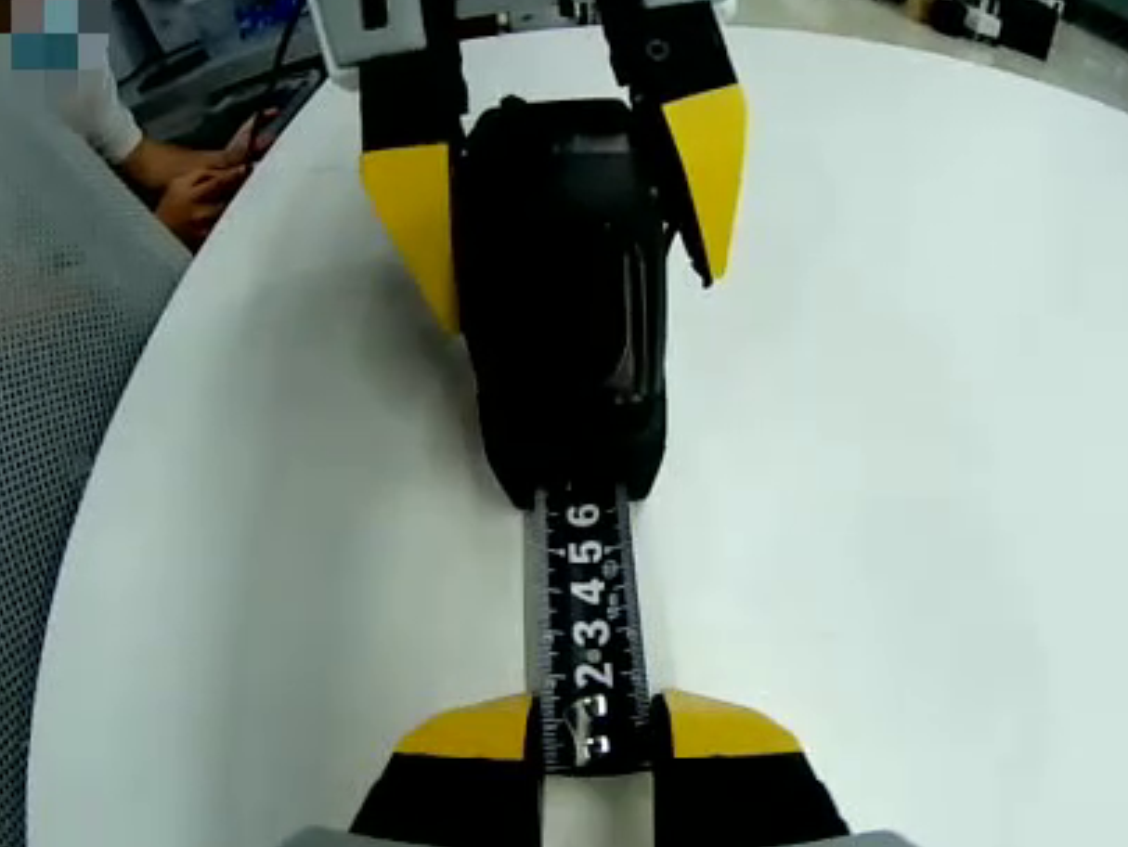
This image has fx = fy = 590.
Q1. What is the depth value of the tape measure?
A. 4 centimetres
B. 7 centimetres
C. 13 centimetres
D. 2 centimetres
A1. C

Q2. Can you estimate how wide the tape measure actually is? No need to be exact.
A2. 2 centimetres

